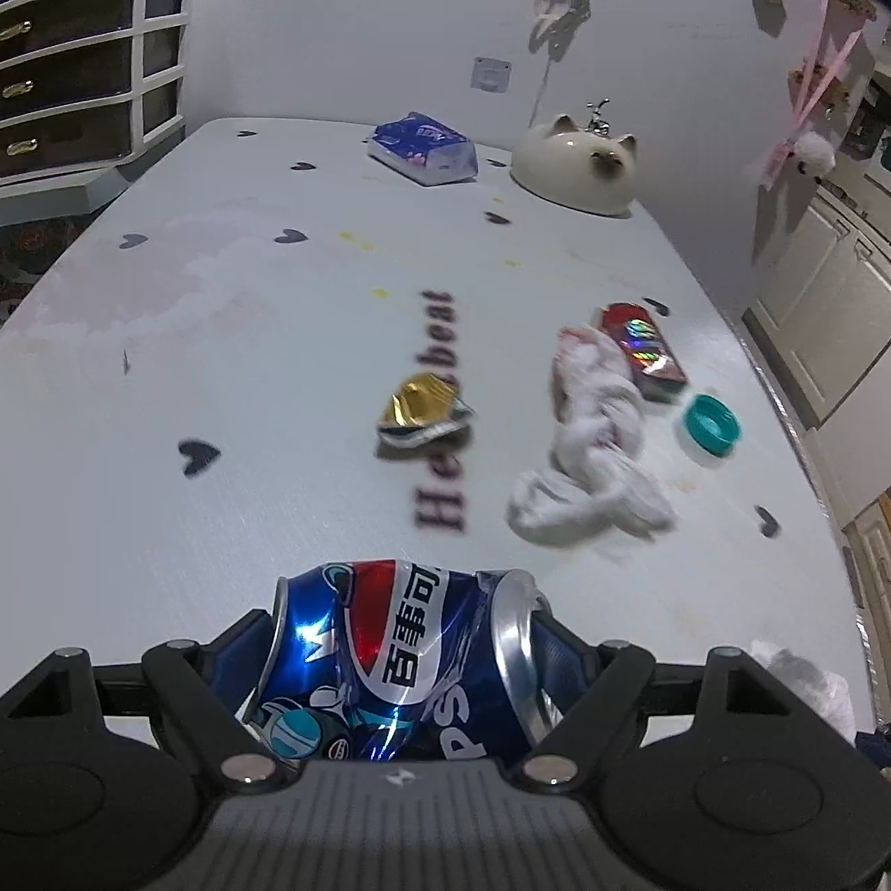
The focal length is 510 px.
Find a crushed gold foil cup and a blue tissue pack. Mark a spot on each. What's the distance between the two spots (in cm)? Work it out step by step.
Crushed gold foil cup: at (425, 410), depth ≈ 28.2 cm
Blue tissue pack: at (417, 147), depth ≈ 49.2 cm
Offset in the image plane ≈ 36.2 cm
Depth offset = 49.2 - 28.2 = 21.0 cm
Straight-line distance = sqrt(offset in the image plane^2 + depth offset^2) = sqrt(36.2^2 + 21.0^2) = 41.9 cm
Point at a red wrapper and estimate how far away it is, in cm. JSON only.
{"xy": [626, 323], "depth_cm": 37.1}
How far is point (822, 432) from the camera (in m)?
1.56
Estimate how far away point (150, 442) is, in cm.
26.6
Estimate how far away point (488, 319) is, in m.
0.38
